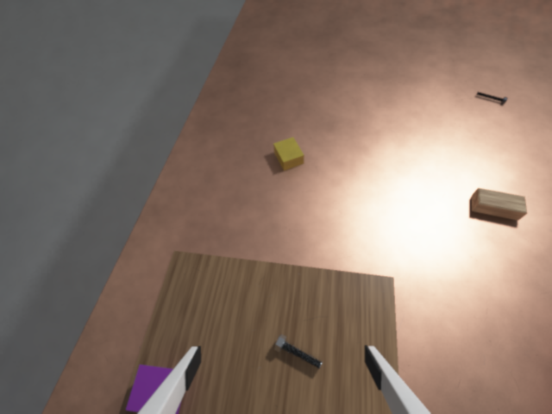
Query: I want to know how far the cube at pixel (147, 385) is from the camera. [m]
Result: Measured from the camera, the cube at pixel (147, 385) is 0.248 m away.
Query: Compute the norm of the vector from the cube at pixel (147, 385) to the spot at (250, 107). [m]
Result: The distance separating the cube at pixel (147, 385) and the spot at (250, 107) is roughly 0.362 m.
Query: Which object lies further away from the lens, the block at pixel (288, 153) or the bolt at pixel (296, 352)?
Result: Of the block at pixel (288, 153) and the bolt at pixel (296, 352), the one sitting further away is the block.
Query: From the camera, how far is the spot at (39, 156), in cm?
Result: From where the picture was taken, the spot at (39, 156) is about 157.0 cm away.
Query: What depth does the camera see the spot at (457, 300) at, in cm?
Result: The spot at (457, 300) is at a depth of 30.4 cm.
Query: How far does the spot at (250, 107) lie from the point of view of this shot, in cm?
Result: Measured from the camera, the spot at (250, 107) is 46.0 cm away.
